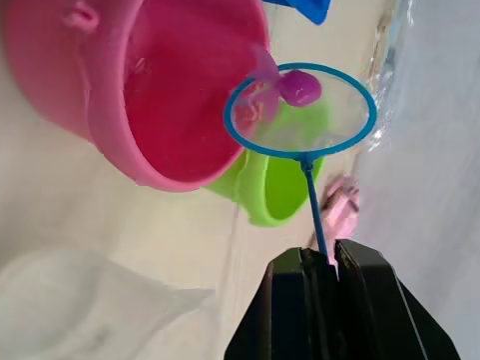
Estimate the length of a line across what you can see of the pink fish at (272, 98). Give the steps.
True size ≈ 3.0 cm
Opposite edges: (262, 118), (287, 72)
Apparent size = √((287 − 262)² + (118 − 72)²) = 52 px
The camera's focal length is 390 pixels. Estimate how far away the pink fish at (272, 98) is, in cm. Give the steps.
Depth = focal length × true size / apparent size = 390 × 3.0 / 52 = 22.5 cm
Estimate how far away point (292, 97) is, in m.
0.21
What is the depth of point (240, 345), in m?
0.06
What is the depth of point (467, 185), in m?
0.73
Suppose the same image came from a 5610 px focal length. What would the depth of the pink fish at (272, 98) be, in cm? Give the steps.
Depth = focal length × true size / apparent size = 5610 × 3.0 / 52 = 323.7 cm
